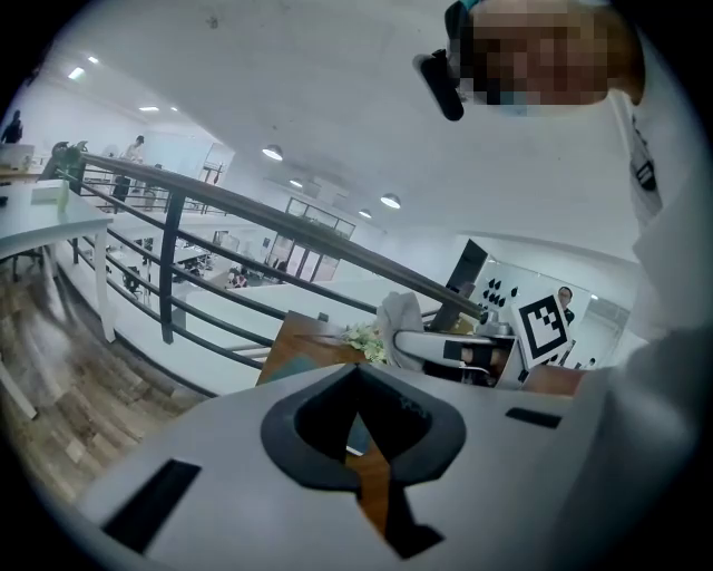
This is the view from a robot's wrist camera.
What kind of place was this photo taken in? It is a bright indoor space on an upper level with a railing overlooking the floor below.
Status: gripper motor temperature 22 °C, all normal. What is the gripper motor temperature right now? 22 °C
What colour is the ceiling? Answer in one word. White
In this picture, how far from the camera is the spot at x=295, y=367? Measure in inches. 13.2 inches
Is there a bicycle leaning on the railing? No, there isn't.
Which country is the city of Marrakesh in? Marrakesh is in Morocco.
